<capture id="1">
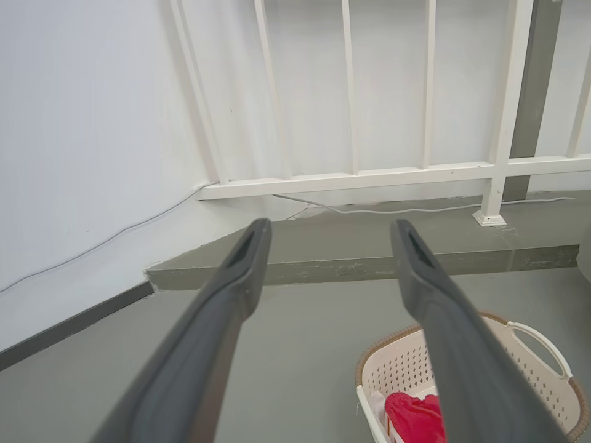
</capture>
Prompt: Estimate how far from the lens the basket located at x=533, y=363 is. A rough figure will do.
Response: approx. 44 centimetres

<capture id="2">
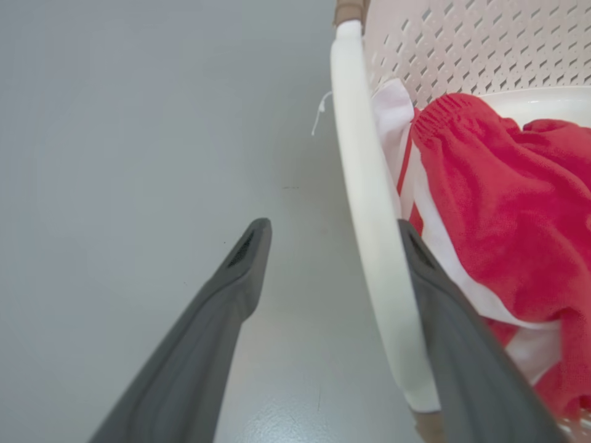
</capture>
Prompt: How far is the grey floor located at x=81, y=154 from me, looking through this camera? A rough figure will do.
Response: approx. 26 centimetres

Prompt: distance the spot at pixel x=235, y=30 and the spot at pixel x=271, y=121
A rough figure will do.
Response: approx. 9 centimetres

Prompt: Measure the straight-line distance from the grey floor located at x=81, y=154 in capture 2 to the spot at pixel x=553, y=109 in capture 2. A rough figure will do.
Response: approx. 37 centimetres

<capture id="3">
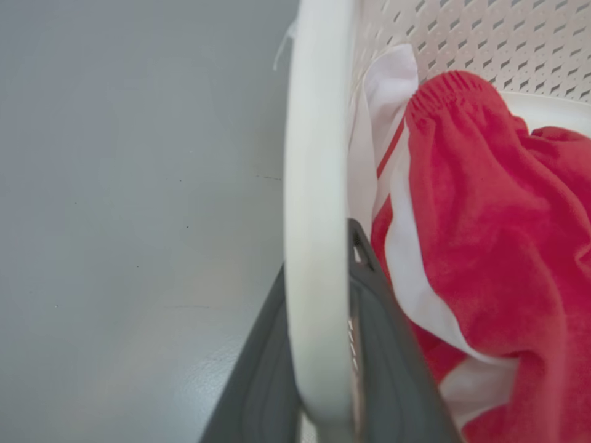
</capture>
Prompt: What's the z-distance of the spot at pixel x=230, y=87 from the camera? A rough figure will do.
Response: approx. 22 centimetres

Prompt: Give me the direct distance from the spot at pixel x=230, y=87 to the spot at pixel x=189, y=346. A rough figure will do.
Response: approx. 18 centimetres

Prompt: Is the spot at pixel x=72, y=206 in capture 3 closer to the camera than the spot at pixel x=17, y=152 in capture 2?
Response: yep

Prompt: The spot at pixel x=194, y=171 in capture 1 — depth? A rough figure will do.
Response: approx. 88 centimetres

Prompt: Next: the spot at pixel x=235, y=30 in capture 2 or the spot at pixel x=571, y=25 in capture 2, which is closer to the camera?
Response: the spot at pixel x=571, y=25 in capture 2

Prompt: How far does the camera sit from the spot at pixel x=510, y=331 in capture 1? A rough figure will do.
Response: approx. 47 centimetres

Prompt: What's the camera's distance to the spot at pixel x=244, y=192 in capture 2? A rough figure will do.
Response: approx. 24 centimetres

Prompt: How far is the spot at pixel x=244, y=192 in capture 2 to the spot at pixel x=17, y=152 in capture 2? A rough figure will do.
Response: approx. 20 centimetres

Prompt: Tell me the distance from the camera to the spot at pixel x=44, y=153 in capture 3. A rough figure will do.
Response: approx. 22 centimetres

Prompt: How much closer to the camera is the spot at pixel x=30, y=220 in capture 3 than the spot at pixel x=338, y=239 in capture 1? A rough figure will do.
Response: 69 centimetres

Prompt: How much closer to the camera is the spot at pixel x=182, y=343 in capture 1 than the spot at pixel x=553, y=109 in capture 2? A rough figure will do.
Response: 13 centimetres

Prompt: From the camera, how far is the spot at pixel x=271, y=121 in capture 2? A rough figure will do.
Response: approx. 25 centimetres

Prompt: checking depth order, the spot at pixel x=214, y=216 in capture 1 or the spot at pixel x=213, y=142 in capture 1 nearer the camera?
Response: the spot at pixel x=213, y=142 in capture 1

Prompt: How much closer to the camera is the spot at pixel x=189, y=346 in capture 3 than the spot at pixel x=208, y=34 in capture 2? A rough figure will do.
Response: 6 centimetres

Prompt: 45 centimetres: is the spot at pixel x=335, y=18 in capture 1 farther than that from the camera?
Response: yep

